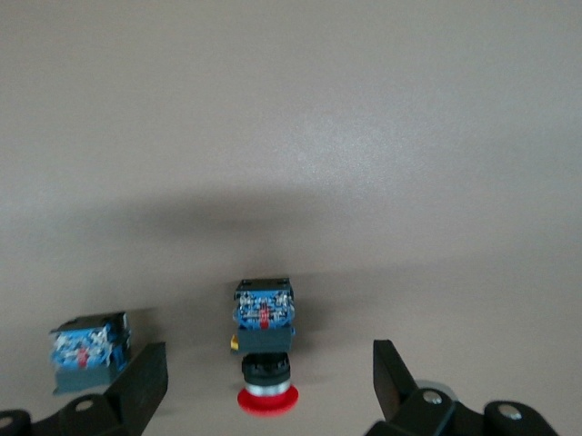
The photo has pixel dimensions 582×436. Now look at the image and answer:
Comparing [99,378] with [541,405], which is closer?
[99,378]

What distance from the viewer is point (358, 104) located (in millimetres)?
223

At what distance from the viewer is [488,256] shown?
235 millimetres

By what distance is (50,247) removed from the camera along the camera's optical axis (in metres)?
0.227

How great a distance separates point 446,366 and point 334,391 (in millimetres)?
80

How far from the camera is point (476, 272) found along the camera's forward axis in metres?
0.236

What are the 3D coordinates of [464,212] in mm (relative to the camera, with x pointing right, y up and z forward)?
(113, 5, 232)

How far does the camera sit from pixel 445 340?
0.786 ft

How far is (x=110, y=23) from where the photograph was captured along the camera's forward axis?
0.216m

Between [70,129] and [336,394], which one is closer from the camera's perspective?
[70,129]

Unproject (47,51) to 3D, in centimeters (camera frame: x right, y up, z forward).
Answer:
(-15.2, 10.4, 21.6)

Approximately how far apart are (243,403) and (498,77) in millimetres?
262

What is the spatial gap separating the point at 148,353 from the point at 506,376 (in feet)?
0.781

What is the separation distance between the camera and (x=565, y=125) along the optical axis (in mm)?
228

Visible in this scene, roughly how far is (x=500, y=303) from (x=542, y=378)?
0.207 feet

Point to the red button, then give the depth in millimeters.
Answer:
[268,401], 213 millimeters

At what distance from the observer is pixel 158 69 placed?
0.218 m
